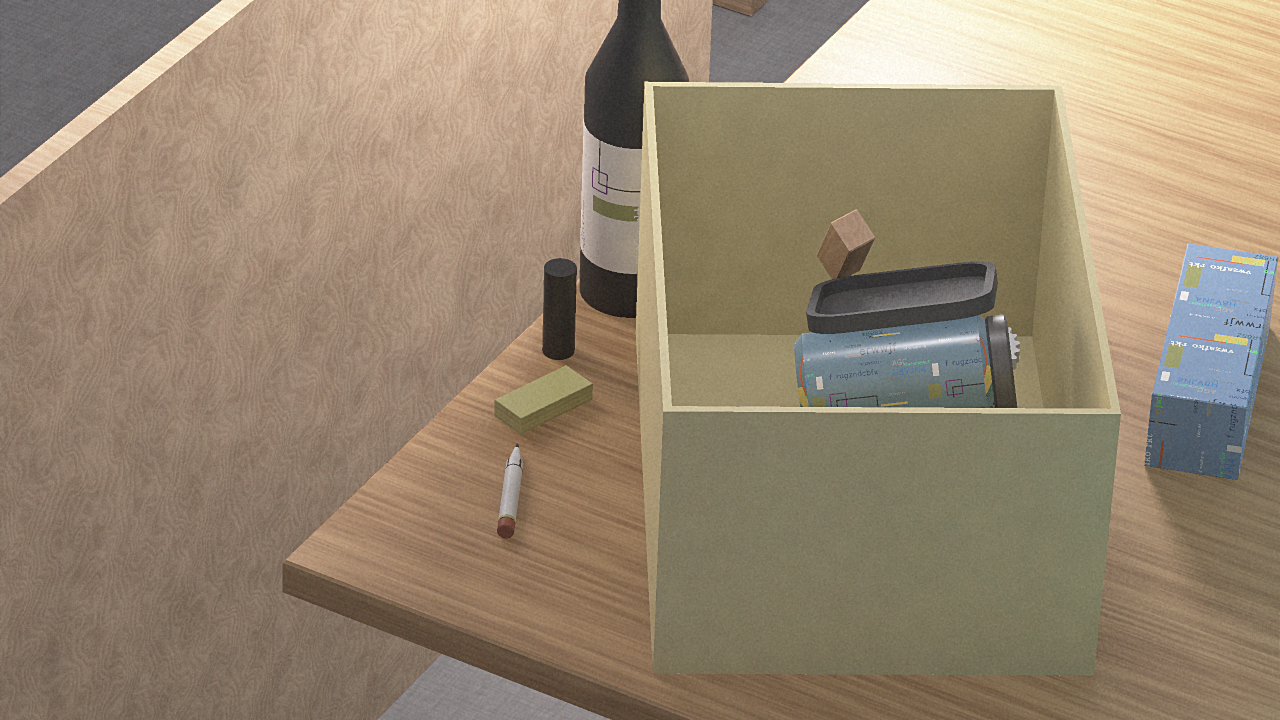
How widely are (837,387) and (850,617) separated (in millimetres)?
155

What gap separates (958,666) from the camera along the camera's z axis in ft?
11.382

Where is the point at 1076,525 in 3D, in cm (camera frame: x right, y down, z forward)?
(29.0, 11.0, 340.2)

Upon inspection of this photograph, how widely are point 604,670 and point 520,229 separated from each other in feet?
3.492

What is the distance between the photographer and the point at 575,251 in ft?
15.073

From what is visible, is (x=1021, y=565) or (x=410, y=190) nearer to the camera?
(x=1021, y=565)

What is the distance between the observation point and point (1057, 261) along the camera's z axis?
11.960 ft

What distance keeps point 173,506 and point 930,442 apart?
90.4cm

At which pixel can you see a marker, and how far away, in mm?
(510, 494), 3604 mm

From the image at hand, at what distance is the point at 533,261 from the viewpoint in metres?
4.522

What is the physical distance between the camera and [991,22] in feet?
13.650

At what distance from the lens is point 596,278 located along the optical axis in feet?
12.456

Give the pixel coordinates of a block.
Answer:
(846, 245)

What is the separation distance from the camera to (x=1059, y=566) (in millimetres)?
3422

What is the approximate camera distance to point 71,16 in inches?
215.61

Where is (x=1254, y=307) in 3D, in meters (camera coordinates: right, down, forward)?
(0.448, -0.038, 3.727)

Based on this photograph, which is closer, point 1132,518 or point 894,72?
point 1132,518

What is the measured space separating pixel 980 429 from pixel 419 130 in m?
1.004

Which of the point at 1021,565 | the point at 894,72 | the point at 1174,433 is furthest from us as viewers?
the point at 894,72
